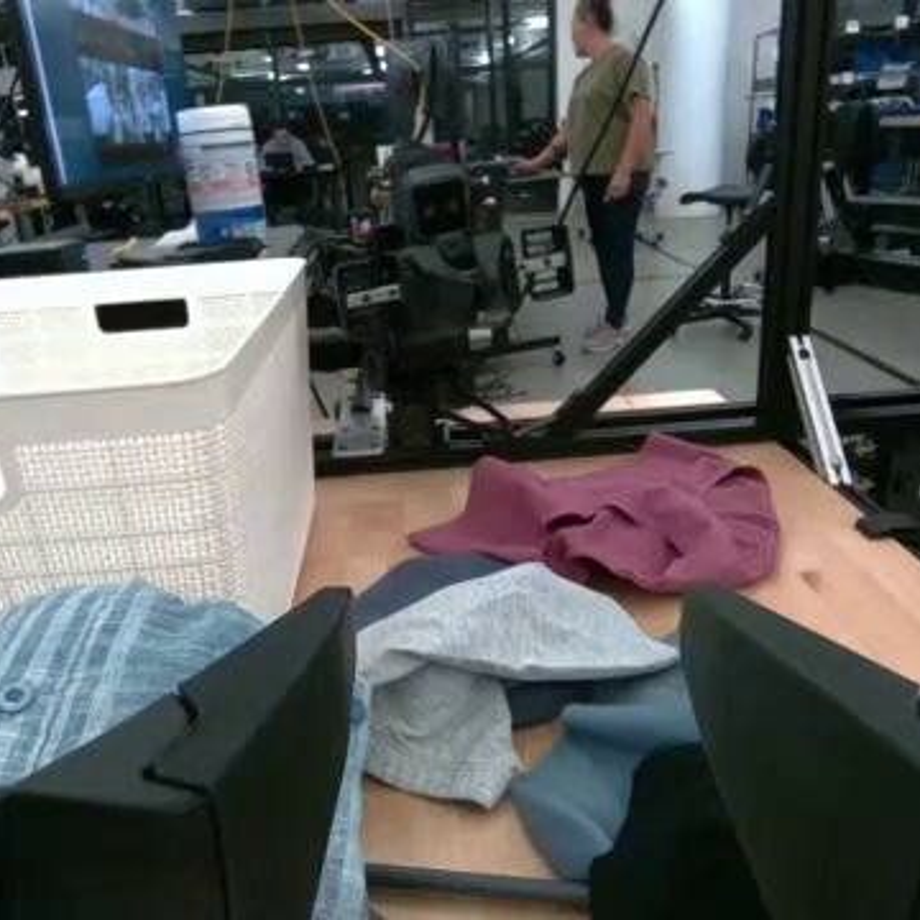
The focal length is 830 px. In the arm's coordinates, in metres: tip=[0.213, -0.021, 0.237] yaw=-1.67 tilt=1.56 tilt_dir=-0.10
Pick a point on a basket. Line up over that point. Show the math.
Basket: pixel (24, 438)
Spot straight below the gripper: below the image
Error right in the image ≈ -0.200 m
Error up in the image ≈ 0.252 m
Image right, in the arm's axes = (cos(yaw), sin(yaw)) = (cos(-1.67), sin(-1.67)) = (-0.099, -0.995)
Image up, in the arm's axes = (-sin(yaw), cos(yaw)) = (0.995, -0.099)
Move = error right × image right + error up × image up = -0.200 × (-0.099, -0.995) + 0.252 × (0.995, -0.099) = (0.271, 0.174) m
Target = tip + move = (0.213, -0.021) + (0.271, 0.174) = (0.484, 0.153) m
Length of the move = √(0.271² + 0.174²) = 0.322 m
Lined up before the move (within 0.02 m)? 0.322 ≥ 0.02, so no
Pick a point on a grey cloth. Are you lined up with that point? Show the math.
Grey cloth: pixel (517, 624)
Spot straight below the gripper: below the image
Error right in the image ≈ 0.020 m
Error up in the image ≈ 0.305 m
Image right, in the arm's axes = (cos(yaw), sin(yaw)) = (cos(-1.67), sin(-1.67)) = (-0.099, -0.995)
Image up, in the arm's axes = (-sin(yaw), cos(yaw)) = (0.995, -0.099)
Move = error right × image right + error up × image up = 0.020 × (-0.099, -0.995) + 0.305 × (0.995, -0.099) = (0.301, -0.050) m
Target = tip + move = (0.213, -0.021) + (0.301, -0.050) = (0.514, -0.071) m
Length of the move = √(0.301² + (-0.050)²) = 0.305 m
Lined up (within 0.02 m)? 0.305 ≥ 0.02, so no
